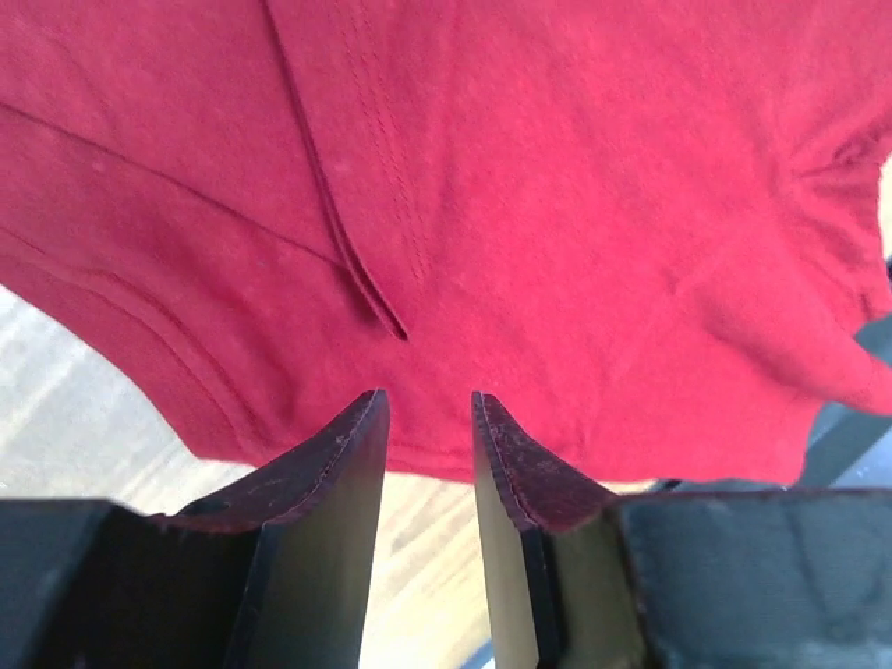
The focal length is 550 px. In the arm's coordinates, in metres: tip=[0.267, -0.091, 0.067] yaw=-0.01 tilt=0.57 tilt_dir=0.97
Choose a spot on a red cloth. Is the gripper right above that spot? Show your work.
Red cloth: at (590, 212)
Where the gripper would land: (384, 333)
Error right in the image ~ 0.084 m
Error up in the image ~ 0.035 m
Image right, in the arm's axes = (cos(yaw), sin(yaw)) = (cos(-0.01), sin(-0.01)) = (1.000, -0.010)
Image up, in the arm's axes = (-sin(yaw), cos(yaw)) = (0.010, 1.000)
Move = error right * image right + error up * image up = 0.084 * (1.000, -0.010) + 0.035 * (0.010, 1.000) = (0.084, 0.034) m
New position = tip + move = (0.267, -0.091) + (0.084, 0.034) = (0.351, -0.057) m
Length of the move = sqrt(0.084**2 + 0.034**2) = 0.091 m
Lined up (within 0.02 m)? 0.091 >= 0.02, so no
